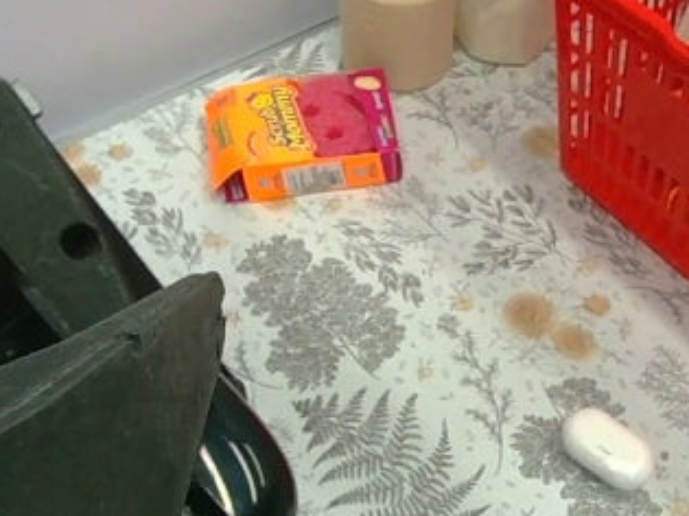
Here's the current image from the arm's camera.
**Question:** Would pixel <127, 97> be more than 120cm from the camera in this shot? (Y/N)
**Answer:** N

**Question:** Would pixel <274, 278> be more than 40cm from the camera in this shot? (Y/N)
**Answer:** Y

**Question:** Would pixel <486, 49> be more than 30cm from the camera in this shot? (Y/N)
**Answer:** Y

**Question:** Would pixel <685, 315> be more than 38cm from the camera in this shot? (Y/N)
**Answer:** Y

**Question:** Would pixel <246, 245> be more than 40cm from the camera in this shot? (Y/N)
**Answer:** Y

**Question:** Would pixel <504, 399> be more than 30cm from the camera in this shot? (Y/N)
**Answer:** Y

